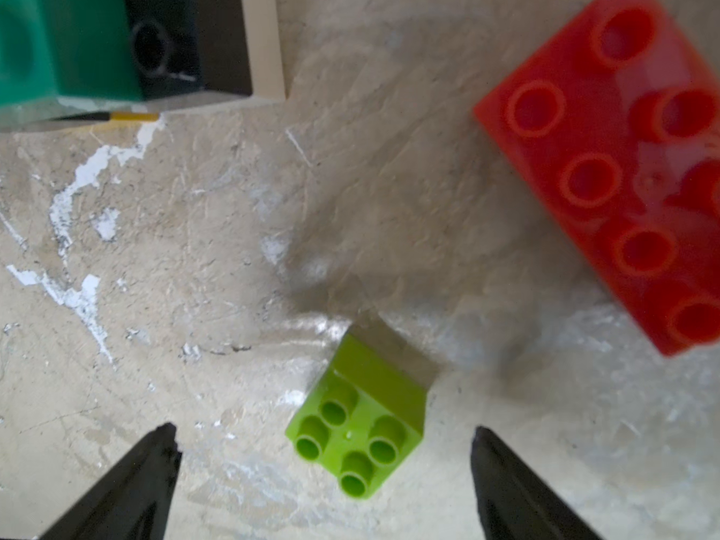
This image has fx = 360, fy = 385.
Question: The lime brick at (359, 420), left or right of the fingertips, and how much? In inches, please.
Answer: 0.5 right

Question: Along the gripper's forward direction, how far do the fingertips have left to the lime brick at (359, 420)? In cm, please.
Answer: 1.1

